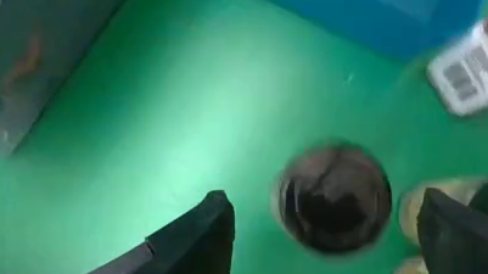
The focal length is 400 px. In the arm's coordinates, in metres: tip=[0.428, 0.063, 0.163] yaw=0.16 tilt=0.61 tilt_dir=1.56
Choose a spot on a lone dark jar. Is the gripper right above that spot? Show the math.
Lone dark jar: pixel (335, 199)
Going straight down, the gripper lands at: (304, 219)
Gap right in the image: about 0.011 m
Gap up in the image: about 0.007 m
Image right, in the arm's axes = (cos(yaw), sin(yaw)) = (cos(0.16), sin(0.16)) = (0.987, 0.159)
Image up, in the arm's axes = (-sin(yaw), cos(yaw)) = (-0.159, 0.987)
Move = gap right * image right + gap up * image up = 0.011 * (0.987, 0.159) + 0.007 * (-0.159, 0.987) = (0.010, 0.009) m
Goal = tip + move = (0.428, 0.063) + (0.010, 0.009) = (0.438, 0.072) m
Distance to move = sqrt(0.010^2 + 0.009^2) = 0.013 m
Lined up (within 0.02 m)? 0.013 < 0.02, so yes
